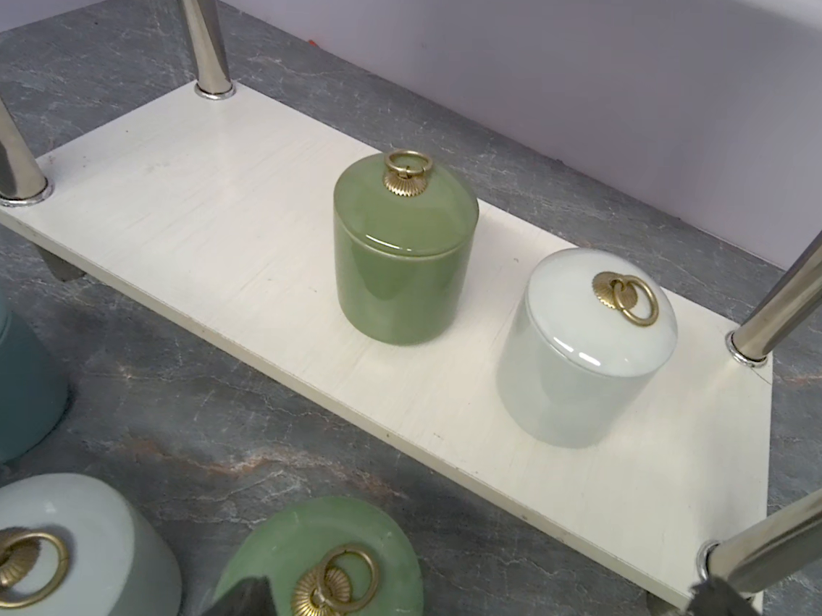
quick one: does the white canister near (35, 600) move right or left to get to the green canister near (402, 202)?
Right.

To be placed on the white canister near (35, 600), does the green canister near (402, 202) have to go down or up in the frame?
Down.

